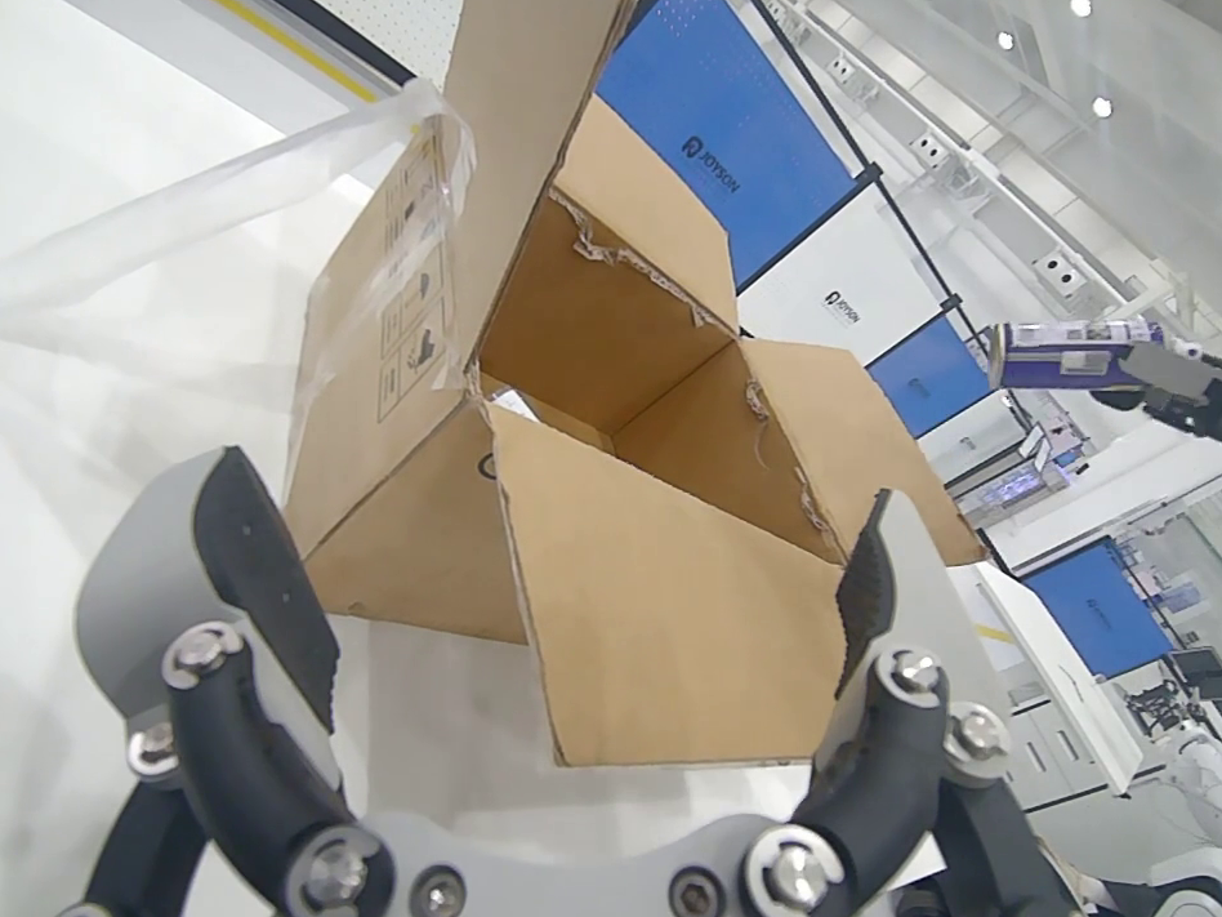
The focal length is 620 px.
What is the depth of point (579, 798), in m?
0.345
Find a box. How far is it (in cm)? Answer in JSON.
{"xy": [539, 436], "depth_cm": 21.9}
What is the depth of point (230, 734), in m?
0.071
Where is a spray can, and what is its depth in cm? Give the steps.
Location: (1055, 351)
Edges: (1093, 323), (1096, 389)
Apparent span = √((1096 - 1093)² + (389 - 323)²) = 66 px
Real span ≈ 4.1 cm
Depth = focal length × real span / apparent span = 620 × 4.1 / 66 = 38.5 cm
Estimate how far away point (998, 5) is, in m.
4.574
